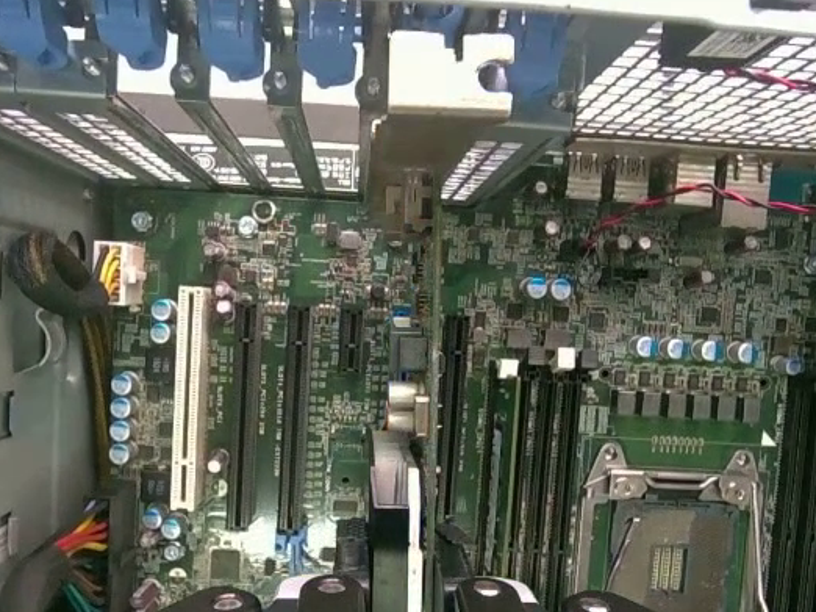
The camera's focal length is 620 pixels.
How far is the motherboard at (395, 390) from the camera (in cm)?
25.1
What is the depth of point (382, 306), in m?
0.246
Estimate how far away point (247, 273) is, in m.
0.243
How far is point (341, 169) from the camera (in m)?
0.202
